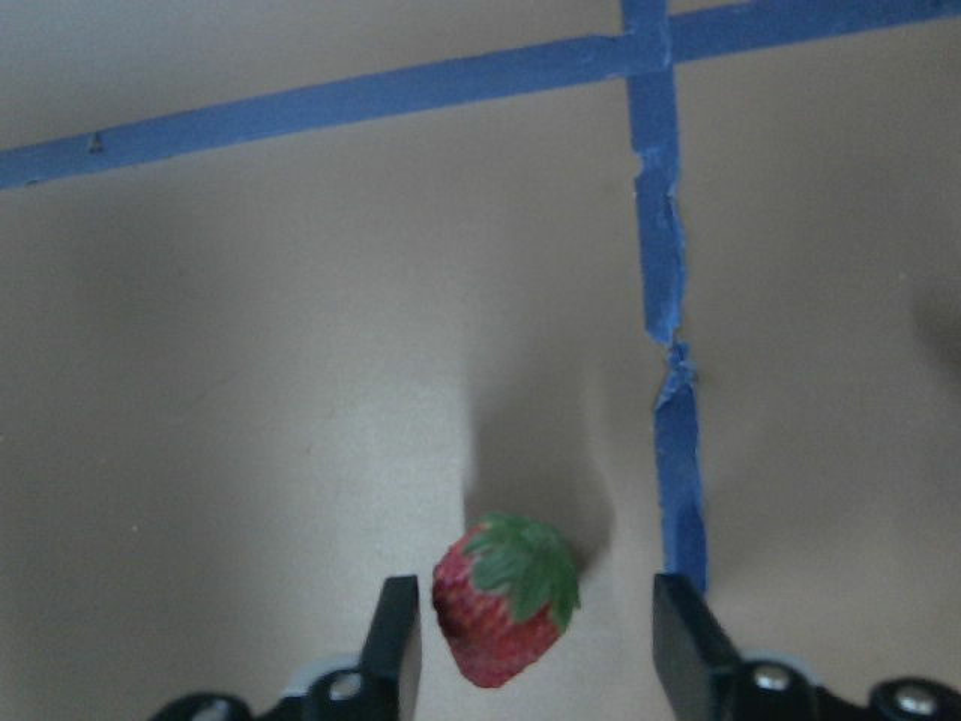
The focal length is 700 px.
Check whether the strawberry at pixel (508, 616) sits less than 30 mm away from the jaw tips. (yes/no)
Yes
